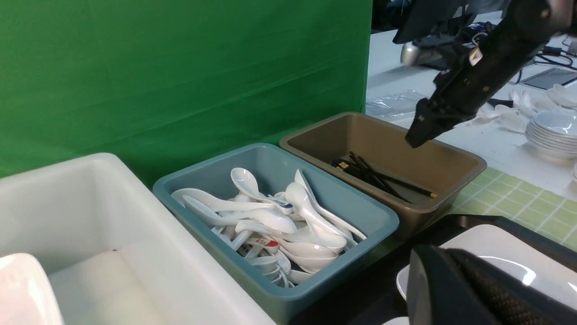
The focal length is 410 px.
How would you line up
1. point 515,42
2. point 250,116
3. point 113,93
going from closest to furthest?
point 515,42
point 113,93
point 250,116

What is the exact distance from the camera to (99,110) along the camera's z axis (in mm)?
565

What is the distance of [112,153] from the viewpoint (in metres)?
0.597

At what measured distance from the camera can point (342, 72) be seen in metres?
0.840

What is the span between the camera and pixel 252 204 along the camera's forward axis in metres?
0.612

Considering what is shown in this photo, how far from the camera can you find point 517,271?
0.586 m

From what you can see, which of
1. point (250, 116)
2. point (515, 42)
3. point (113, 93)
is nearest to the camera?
point (515, 42)

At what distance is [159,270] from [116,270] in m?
0.142

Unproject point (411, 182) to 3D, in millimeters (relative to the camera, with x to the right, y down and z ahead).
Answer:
(241, 29, 810)

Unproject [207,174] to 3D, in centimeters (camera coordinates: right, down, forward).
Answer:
(-13.6, 1.2, 67.1)

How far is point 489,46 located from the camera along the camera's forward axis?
486 millimetres

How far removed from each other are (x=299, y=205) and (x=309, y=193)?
0.087 feet

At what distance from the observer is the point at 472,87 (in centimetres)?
51.1

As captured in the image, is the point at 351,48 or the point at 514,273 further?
the point at 351,48

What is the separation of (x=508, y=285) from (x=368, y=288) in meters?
0.494

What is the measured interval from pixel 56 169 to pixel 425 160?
24.30 inches

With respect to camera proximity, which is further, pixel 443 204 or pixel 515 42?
pixel 443 204

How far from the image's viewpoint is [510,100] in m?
1.210

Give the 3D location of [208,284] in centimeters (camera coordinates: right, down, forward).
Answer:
(-7.7, 10.9, 38.1)

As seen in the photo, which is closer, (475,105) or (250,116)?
(475,105)

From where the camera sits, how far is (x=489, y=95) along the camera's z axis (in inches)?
20.33

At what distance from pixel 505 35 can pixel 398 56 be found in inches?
48.90

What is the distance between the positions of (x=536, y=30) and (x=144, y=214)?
0.476 meters
